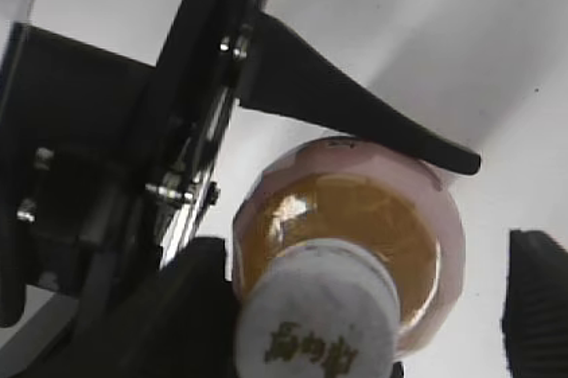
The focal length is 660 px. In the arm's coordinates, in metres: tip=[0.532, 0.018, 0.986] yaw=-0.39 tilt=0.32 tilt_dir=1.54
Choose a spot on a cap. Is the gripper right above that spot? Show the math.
Cap: at (318, 332)
Spot straight below the gripper: (371, 276)
Offset right in the picture ≈ -0.009 m
Offset up in the picture ≈ -0.009 m
Picture right, in the arm's axes = (cos(yaw), sin(yaw)) = (cos(-0.39), sin(-0.39)) = (0.925, -0.380)
Picture up, in the arm's axes = (-sin(yaw), cos(yaw)) = (0.380, 0.925)
Move = offset right · picture right + offset up · picture up = -0.009 · (0.925, -0.380) + (-0.009) · (0.380, 0.925) = (-0.012, -0.005) m
Target = tip + move = (0.532, 0.018) + (-0.012, -0.005) = (0.520, 0.013) m
Length of the move = √((-0.012)² + (-0.005)²) = 0.013 m
Lined up (within 0.02 m)? 0.013 < 0.02, so yes
